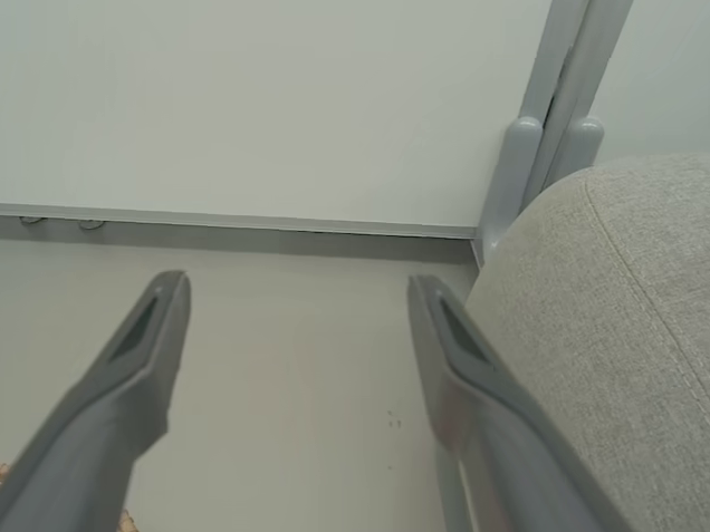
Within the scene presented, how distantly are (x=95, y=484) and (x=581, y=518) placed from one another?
5.9 centimetres

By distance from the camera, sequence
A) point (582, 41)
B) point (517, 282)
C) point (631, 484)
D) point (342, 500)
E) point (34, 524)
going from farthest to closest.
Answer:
1. point (582, 41)
2. point (342, 500)
3. point (517, 282)
4. point (631, 484)
5. point (34, 524)

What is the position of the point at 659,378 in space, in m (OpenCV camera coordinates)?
(0.138, 0.051, 0.272)

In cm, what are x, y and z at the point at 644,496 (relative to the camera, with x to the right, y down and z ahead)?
(12.1, 9.7, 25.1)

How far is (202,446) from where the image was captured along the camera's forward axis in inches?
21.93

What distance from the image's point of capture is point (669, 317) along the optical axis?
0.287m

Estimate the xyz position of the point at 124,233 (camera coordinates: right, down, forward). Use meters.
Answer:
(-0.346, -0.048, 0.789)

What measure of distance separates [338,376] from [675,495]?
0.428 metres

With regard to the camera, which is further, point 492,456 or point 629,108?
point 629,108

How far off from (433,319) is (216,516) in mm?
488

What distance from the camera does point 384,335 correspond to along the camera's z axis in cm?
69.6

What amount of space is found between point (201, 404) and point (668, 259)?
1.518 ft

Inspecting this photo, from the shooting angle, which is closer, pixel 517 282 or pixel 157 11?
pixel 517 282

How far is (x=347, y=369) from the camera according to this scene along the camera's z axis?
650mm

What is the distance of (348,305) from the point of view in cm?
72.4

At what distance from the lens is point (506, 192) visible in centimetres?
69.7

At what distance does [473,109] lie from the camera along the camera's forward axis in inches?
25.09

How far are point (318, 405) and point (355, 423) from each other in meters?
0.044

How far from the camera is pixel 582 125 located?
2.133 feet

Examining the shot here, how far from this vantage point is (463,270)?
0.798 metres

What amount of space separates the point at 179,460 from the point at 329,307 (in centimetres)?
27.0

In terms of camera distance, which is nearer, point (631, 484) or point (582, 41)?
point (631, 484)

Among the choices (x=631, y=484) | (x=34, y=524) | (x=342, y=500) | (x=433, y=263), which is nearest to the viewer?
(x=34, y=524)
